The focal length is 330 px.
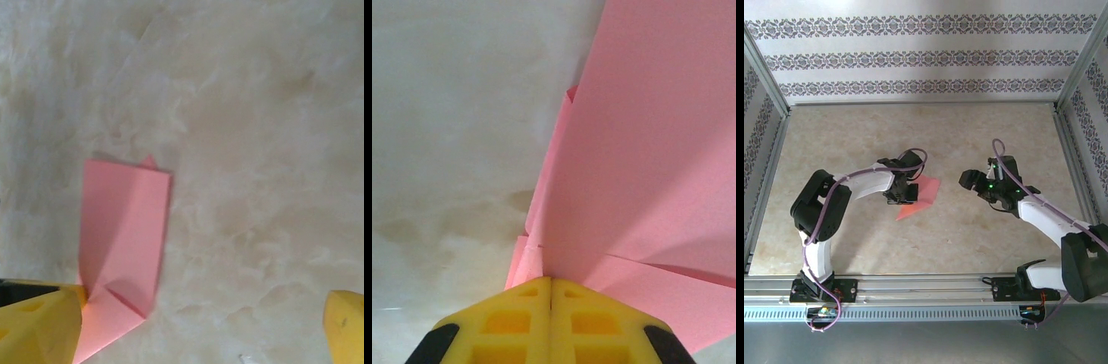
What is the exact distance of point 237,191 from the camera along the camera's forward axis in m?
0.19

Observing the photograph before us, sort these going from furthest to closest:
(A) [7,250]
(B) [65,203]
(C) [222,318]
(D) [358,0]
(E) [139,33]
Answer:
(A) [7,250] > (B) [65,203] > (E) [139,33] > (C) [222,318] > (D) [358,0]

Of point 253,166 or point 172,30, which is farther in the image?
point 172,30

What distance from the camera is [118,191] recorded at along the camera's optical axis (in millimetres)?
262

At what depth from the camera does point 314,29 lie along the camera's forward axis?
0.526 feet

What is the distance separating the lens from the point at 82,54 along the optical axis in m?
0.31

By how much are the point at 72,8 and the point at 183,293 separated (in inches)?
11.18

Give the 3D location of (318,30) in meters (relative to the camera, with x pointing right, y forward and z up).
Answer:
(0.068, 0.159, 0.076)

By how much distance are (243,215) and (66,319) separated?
0.388 feet

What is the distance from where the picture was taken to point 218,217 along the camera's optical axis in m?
0.20

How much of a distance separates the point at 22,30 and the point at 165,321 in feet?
1.22

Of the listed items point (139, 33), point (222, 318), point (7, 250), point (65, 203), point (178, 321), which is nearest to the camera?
point (222, 318)

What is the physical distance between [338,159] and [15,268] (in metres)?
0.37

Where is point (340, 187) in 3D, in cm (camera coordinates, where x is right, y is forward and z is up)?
(7.4, 14.9, -0.2)

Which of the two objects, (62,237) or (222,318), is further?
(62,237)

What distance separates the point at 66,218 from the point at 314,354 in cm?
24.1

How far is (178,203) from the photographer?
21.8 centimetres

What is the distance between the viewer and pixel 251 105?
183 mm

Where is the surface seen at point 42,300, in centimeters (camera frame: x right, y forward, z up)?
(-3.5, 8.5, -3.0)

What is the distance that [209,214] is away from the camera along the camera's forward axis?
0.658ft

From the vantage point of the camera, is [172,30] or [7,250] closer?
[172,30]

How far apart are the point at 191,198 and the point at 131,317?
10.7 centimetres

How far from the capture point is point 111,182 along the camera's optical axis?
26.9cm
